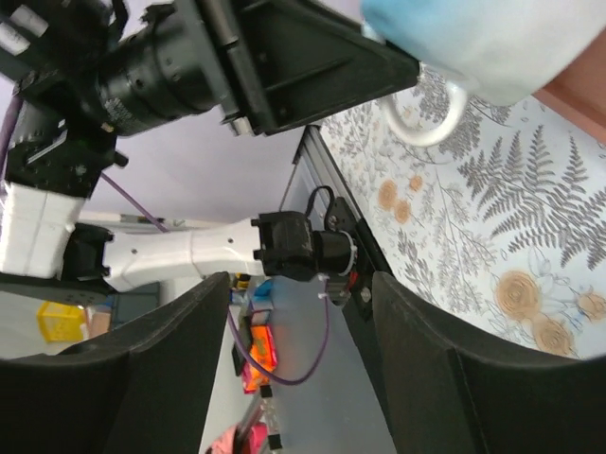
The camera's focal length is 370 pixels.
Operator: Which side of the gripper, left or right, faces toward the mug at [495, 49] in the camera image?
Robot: right
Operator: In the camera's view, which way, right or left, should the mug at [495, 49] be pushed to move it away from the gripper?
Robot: right
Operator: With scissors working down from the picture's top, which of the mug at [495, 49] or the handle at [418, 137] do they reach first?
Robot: the mug
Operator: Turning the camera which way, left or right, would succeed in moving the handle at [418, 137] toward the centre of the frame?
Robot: right
